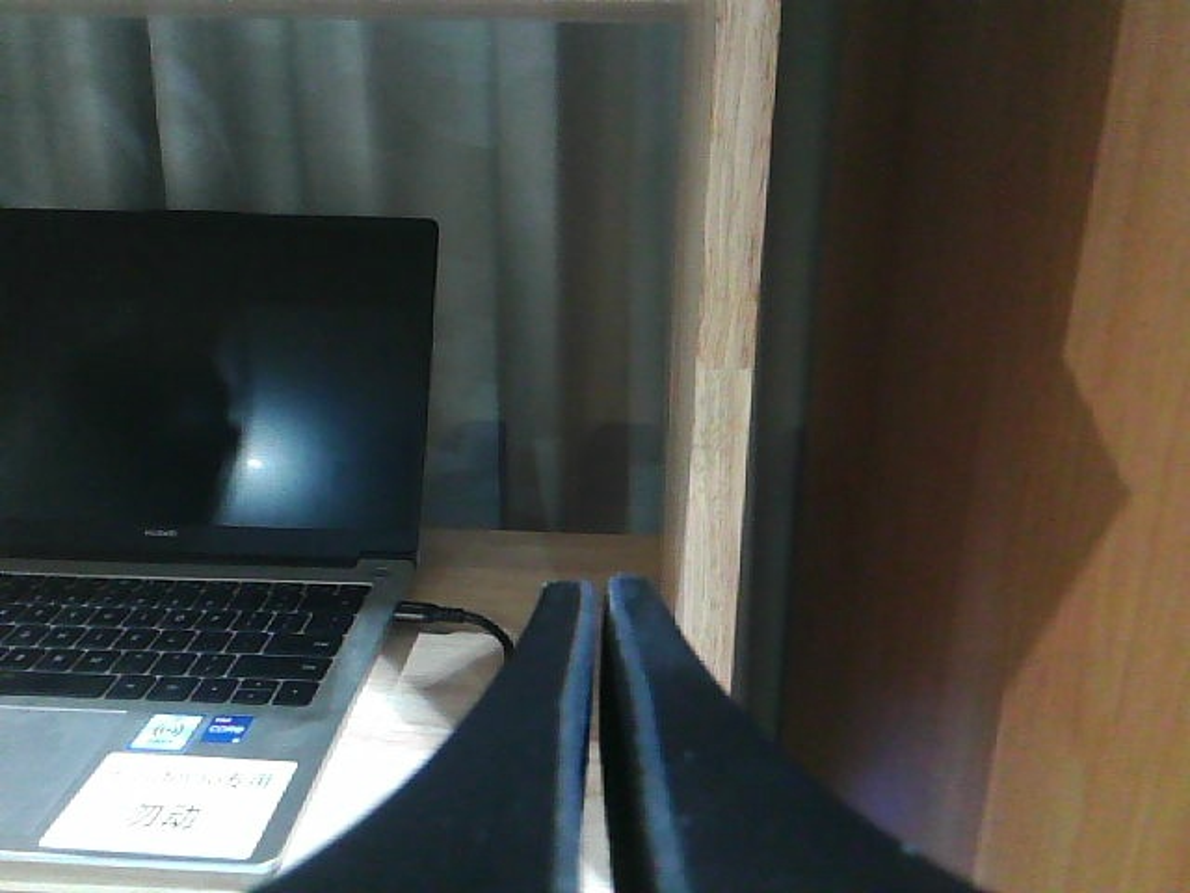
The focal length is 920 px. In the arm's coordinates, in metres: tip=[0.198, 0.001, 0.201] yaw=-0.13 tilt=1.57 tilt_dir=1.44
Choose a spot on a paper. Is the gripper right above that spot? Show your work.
Paper: pixel (155, 804)
Where the gripper would land: below the picture
Offset right in the picture ≈ -0.162 m
Offset up in the picture ≈ 0.187 m
Picture right, in the arm's axes = (cos(yaw), sin(yaw)) = (cos(-0.13), sin(-0.13)) = (0.992, -0.130)
Picture up, in the arm's axes = (-sin(yaw), cos(yaw)) = (0.130, 0.992)
Move = offset right × picture right + offset up × picture up = -0.162 × (0.992, -0.130) + 0.187 × (0.130, 0.992) = (-0.136, 0.207) m
New position = tip + move = (0.198, 0.001) + (-0.136, 0.207) = (0.062, 0.208) m
Distance to move = √((-0.136)² + 0.207²) = 0.248 m
Lined up (within 0.02 m)? 0.248 ≥ 0.02, so no
